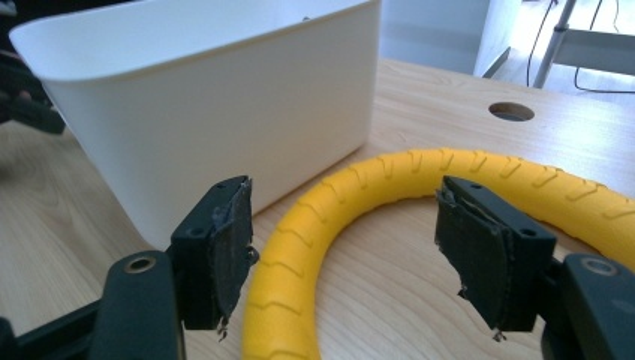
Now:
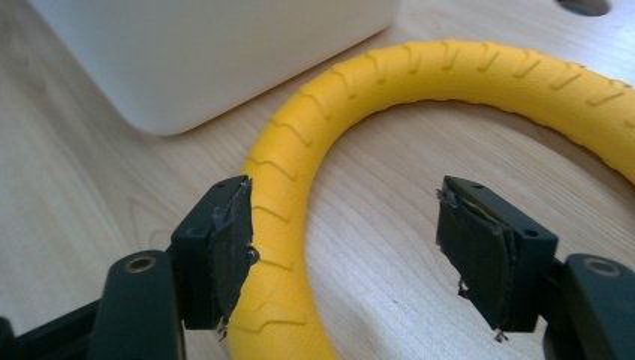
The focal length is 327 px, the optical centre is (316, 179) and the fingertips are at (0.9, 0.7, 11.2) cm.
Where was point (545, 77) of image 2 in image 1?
[494, 169]
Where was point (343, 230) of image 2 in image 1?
[351, 322]
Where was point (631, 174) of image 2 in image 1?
[589, 240]
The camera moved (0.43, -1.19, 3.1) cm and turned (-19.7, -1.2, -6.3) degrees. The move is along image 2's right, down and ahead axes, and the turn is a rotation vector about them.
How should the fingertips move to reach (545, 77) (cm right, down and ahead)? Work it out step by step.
Match in image 1: (494, 169)
Lens distortion: small
With the camera's turn undone = (494, 169) rotated by (19.7, 1.2, 6.3) degrees = (521, 72)
Disparity in x = 521 − 545 = -24 px
Pixels from centre = 521 − 316 = 205 px
Depth = (focal length × move right − pixels from centre × move ahead) ÷ disparity = (327 × 0.43 − 205 × 3.1) ÷ (-24) = (140.61 − 635.5) ÷ (-24) = -494.89 ÷ (-24) = 20.6 cm
Right of the camera ≈ 14.6 cm
Down from the camera ≈ -6.5 cm
From the fingertips = (right, down, depth) − fingertips = (14.6, -6.5, 20.6) − (0.9, 0.7, 11.2) = (13.7, -7.2, 9.4) cm
Is that point where the fingertips would close? no
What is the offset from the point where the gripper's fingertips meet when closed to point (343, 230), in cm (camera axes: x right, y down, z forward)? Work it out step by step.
Match in image 1: (351, 322)
Lens distortion: small
With the camera's turn undone = (351, 322) rotated by (19.7, 1.2, 6.3) degrees = (346, 205)
Disparity in y = 205 − 230 = -25 px
Pixels from centre = 205 − 179 = 26 px
Depth = (focal length × move down − pixels from centre × move ahead) ÷ disparity = (327 × (-1.19) − 26 × 3.1) ÷ (-25) = (-389.13 − 80.6) ÷ (-25) = -469.73 ÷ (-25) = 18.8 cm
Right of the camera = (x − centre x) × depth ÷ focal length = (343 − 316) × 18.8 ÷ 327 = 1.6 cm
Down from the camera = (y − centre y) × depth ÷ focal length = (230 − 179) × 18.8 ÷ 327 = 2.9 cm
From the fingertips = (right, down, depth) − fingertips = (1.6, 2.9, 18.8) − (0.9, 0.7, 11.2) = (0.7, 2.2, 7.6) cm
Is that point where the fingertips would close? no
